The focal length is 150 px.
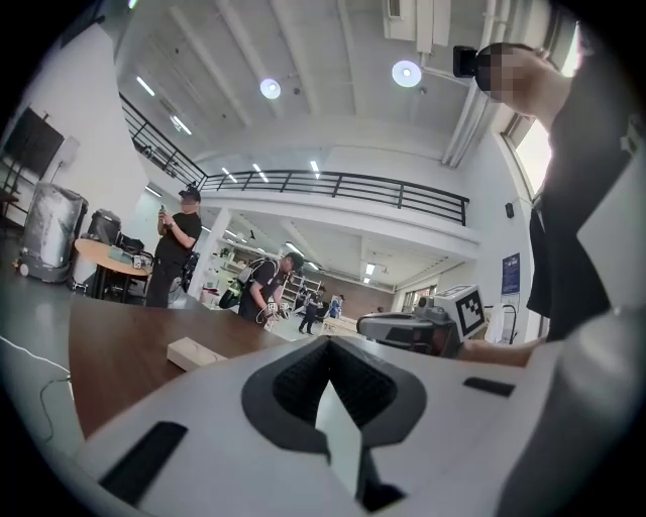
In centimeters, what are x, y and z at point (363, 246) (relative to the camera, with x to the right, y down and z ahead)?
(81.4, -27.2, 321.4)

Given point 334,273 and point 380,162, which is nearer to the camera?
point 380,162

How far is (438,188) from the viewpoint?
8.212ft

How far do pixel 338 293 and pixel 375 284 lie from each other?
1644 mm

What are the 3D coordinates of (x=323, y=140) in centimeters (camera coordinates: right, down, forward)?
(-7.1, -321.7, 350.8)

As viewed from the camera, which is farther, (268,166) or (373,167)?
(268,166)

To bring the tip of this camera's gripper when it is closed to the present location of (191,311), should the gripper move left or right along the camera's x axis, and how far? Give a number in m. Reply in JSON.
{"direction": "left", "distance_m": 0.966}

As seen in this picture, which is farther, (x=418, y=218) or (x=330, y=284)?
(x=330, y=284)

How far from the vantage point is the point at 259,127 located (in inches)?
158.21

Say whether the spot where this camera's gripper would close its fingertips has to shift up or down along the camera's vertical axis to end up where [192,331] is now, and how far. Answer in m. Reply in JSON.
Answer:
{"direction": "down", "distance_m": 0.344}

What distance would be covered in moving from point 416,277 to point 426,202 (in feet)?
8.695

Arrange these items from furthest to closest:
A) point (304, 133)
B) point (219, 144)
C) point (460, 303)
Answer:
point (219, 144) → point (304, 133) → point (460, 303)

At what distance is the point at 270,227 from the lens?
4615 millimetres

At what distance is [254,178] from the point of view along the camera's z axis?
11.877 feet

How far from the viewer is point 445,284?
266.4cm

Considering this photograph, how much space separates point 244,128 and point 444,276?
7.707m

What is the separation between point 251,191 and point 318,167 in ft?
10.783

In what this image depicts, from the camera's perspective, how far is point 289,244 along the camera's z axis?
14.304ft

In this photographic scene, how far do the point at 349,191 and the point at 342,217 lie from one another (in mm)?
780

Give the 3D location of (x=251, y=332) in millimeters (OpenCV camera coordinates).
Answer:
(-548, 541, 995)

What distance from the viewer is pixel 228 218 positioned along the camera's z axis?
3317 mm

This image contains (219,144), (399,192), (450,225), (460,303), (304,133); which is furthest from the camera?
(219,144)

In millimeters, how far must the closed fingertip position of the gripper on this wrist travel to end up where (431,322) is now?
164

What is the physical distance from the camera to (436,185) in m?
2.533

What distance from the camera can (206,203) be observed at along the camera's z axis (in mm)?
3520

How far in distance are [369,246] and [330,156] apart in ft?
8.094

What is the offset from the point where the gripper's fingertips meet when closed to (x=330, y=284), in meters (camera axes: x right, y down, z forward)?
(0.187, 1.029, 6.453)
